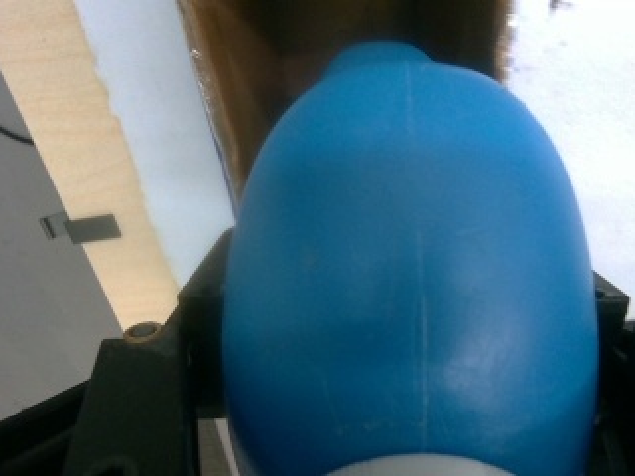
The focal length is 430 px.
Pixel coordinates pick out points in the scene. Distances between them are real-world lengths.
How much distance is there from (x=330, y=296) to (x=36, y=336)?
1475 mm

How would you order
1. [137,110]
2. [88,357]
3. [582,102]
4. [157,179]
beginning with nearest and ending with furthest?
[582,102]
[137,110]
[157,179]
[88,357]

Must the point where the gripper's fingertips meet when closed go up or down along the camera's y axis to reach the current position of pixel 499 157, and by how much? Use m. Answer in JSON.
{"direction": "up", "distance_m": 0.020}

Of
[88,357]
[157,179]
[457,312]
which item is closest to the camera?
[457,312]

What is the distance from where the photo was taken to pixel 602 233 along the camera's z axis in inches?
12.72

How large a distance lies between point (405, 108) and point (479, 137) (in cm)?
1.3

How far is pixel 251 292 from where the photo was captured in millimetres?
69

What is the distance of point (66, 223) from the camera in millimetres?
375

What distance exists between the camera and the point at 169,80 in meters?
0.303

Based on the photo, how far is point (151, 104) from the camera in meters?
0.312

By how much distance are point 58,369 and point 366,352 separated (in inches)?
60.07

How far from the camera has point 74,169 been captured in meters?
0.352

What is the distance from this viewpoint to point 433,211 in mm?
63

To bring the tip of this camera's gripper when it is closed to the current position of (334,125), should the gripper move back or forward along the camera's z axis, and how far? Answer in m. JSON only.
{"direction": "back", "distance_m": 0.041}

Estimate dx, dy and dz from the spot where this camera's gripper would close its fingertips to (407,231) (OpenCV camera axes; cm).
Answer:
(-0.2, -0.9, -5.0)

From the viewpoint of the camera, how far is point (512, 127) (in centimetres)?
7.2

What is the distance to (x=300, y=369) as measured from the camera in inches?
2.45

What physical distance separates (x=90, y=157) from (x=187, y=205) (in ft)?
0.281

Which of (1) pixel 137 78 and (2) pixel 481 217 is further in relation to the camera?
(1) pixel 137 78

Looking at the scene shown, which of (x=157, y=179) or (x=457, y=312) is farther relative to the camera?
(x=157, y=179)

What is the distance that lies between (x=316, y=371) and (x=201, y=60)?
11.6 centimetres

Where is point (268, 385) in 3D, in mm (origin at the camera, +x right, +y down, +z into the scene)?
(-7, 22, 64)

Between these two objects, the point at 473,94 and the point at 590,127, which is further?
the point at 590,127

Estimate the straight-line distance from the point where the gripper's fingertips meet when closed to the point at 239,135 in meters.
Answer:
0.082

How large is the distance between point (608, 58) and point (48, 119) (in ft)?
1.313

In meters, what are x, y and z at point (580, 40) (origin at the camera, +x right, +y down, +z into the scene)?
(0.170, -0.127, 0.268)

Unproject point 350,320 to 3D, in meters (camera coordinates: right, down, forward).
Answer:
(0.005, 0.012, 0.062)
